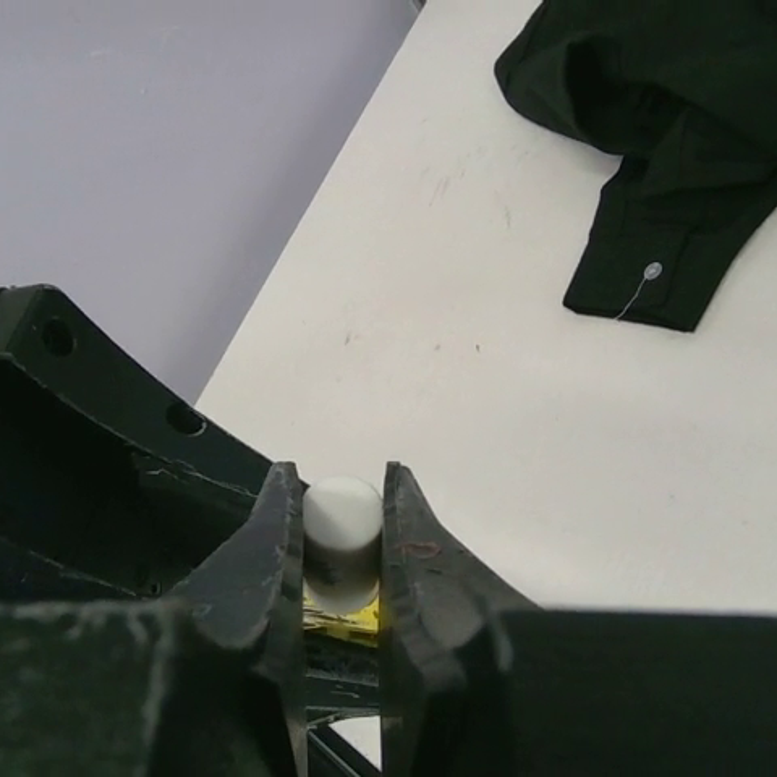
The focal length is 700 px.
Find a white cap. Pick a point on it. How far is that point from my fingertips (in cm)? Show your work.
Where the fingertips would meet: at (351, 478), depth ~ 14.9 cm
White cap: at (342, 525), depth ~ 12.1 cm
Ahead = object depth - fingertip depth = 12.1 - 14.9 = -2.8 cm
Right of the fingertips ~ -0.1 cm
Down from the fingertips ~ 0.5 cm
Straight-line distance = sqrt(ahead**2 + right**2 + down**2) = sqrt((-2.8)**2 + (-0.1)**2 + 0.5**2) = 2.8 cm
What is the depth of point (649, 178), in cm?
44.5
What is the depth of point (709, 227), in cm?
42.5
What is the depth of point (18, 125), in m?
0.585
